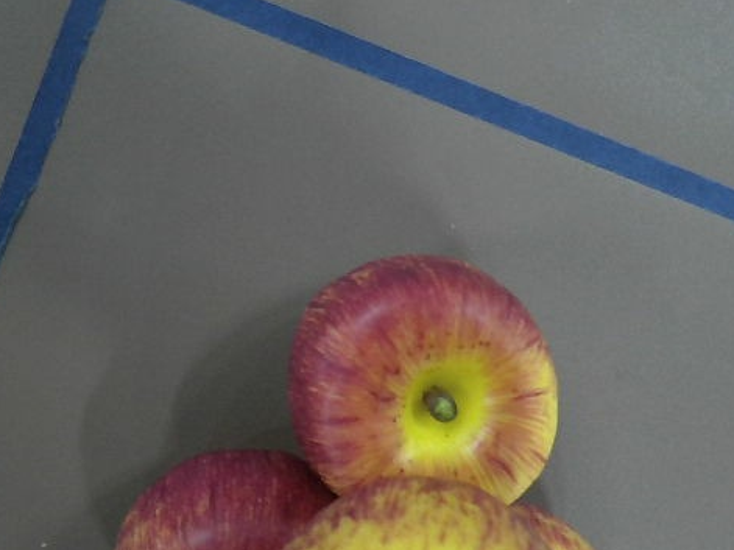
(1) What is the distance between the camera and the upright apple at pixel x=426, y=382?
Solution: 17.2 cm
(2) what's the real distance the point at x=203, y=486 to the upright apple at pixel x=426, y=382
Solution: 6.1 cm
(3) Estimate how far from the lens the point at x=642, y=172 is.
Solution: 23.4 cm
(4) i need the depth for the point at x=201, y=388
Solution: 22.4 cm
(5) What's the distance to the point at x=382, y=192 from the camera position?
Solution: 22.6 cm
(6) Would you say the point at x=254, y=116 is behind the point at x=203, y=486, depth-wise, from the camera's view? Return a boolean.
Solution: True
